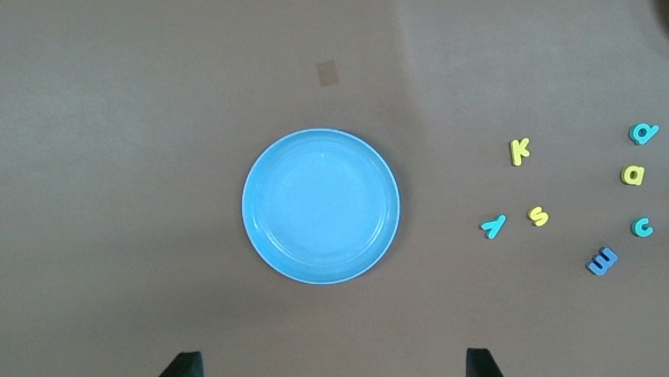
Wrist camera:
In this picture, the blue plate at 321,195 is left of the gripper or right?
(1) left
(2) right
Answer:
(1) left
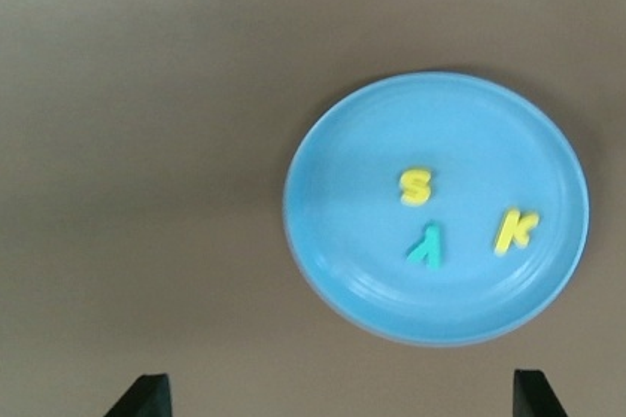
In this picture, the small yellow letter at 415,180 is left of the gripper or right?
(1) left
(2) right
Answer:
(2) right
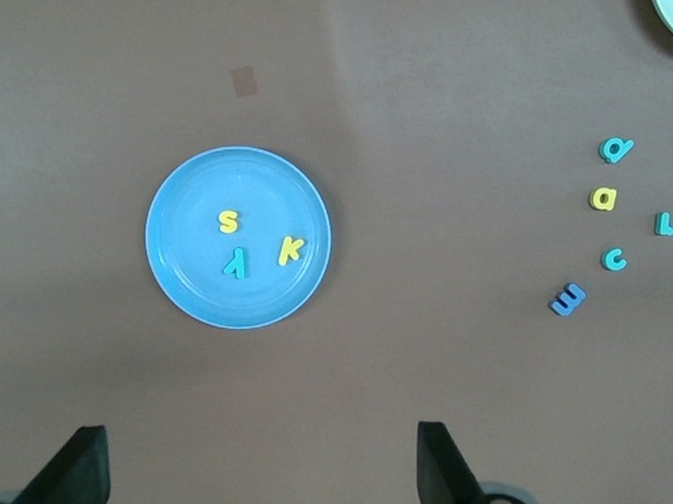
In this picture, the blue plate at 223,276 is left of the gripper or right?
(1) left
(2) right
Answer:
(1) left
